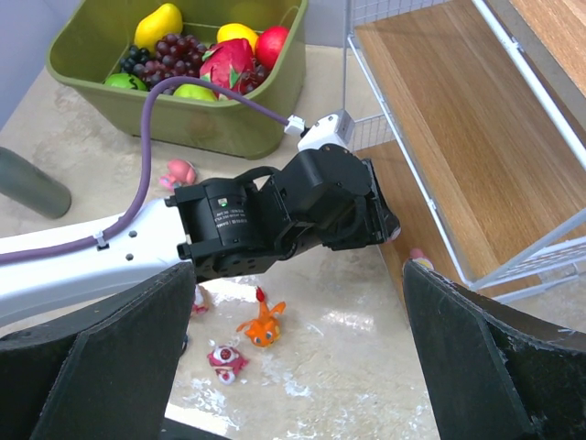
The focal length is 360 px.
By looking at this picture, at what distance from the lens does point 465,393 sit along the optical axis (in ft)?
0.301

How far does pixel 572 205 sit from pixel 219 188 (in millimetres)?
282

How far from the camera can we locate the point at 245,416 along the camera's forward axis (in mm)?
474

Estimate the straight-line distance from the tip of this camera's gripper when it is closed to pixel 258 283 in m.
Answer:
0.404

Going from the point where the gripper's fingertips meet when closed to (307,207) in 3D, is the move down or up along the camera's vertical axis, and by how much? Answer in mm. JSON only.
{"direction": "up", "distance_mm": 33}

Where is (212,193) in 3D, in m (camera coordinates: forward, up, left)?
(0.302, 0.027, 0.073)

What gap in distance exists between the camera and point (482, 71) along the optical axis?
0.337 meters

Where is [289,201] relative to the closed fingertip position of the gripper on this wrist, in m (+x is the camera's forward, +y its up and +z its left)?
(0.153, 0.038, 0.007)

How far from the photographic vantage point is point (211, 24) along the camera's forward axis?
0.689 meters

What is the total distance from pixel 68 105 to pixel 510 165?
814 millimetres

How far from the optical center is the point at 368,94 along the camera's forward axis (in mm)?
656

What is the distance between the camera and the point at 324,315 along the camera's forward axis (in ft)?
1.686

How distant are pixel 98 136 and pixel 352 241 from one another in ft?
1.858

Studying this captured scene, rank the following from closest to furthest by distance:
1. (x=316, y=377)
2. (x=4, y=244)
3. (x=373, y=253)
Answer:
(x=4, y=244) < (x=316, y=377) < (x=373, y=253)

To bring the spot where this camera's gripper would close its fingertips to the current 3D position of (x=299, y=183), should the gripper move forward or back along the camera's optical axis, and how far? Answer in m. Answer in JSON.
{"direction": "forward", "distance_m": 0.144}

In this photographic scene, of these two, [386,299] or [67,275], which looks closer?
[67,275]

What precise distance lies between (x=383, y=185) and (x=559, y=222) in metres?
0.311

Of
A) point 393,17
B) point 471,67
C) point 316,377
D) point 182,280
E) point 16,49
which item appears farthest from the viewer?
point 16,49

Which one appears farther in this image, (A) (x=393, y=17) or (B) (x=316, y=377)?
(B) (x=316, y=377)

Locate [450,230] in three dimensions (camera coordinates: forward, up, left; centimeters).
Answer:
(28.0, -0.4, -11.8)

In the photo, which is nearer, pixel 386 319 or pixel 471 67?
pixel 471 67

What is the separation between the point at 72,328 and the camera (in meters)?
0.080

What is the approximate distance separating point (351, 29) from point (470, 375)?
388 mm

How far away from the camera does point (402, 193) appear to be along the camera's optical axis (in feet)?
1.833

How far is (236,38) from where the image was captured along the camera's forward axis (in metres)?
0.600

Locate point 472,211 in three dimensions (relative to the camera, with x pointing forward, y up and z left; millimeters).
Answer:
(282, 11, -136)
